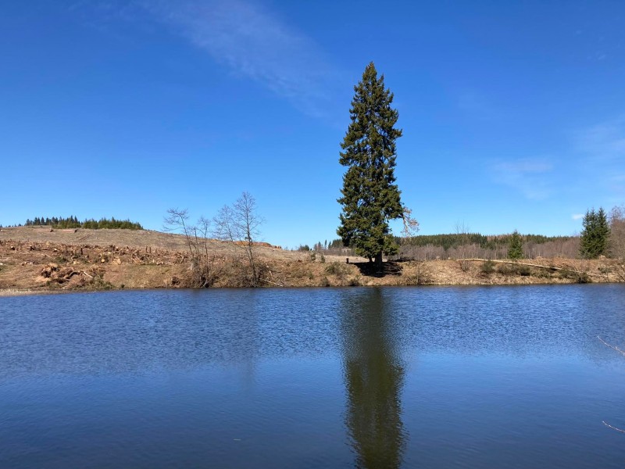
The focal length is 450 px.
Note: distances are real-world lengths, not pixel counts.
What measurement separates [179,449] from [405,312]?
21244 mm

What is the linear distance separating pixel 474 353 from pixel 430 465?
1001 centimetres

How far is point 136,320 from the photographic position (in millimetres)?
26603

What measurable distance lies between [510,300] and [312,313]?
644 inches

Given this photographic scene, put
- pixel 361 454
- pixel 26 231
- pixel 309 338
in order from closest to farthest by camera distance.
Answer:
pixel 361 454
pixel 309 338
pixel 26 231

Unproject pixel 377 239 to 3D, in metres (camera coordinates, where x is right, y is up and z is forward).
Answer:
(6.89, -0.54, 47.06)

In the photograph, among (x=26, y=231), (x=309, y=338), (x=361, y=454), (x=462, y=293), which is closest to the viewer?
(x=361, y=454)

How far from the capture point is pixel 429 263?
54.0m

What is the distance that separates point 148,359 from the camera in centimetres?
1723

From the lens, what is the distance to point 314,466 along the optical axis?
820 centimetres

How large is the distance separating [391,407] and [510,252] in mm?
70499

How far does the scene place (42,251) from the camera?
54302 millimetres

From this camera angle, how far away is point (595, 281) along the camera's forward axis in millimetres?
50880

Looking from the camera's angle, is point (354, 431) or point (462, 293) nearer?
point (354, 431)

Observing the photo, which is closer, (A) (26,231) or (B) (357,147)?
(B) (357,147)

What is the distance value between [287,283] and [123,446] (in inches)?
1661

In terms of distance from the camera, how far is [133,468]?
836 cm

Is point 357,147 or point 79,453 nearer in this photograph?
point 79,453

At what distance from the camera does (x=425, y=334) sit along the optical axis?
21.4m

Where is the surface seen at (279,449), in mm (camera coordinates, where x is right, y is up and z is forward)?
(-654, -4276, 8945)

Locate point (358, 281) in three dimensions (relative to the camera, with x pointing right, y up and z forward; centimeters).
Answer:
(520, -526, 4980)

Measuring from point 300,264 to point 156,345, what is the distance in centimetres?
3558

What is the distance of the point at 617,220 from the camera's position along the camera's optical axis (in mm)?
74232
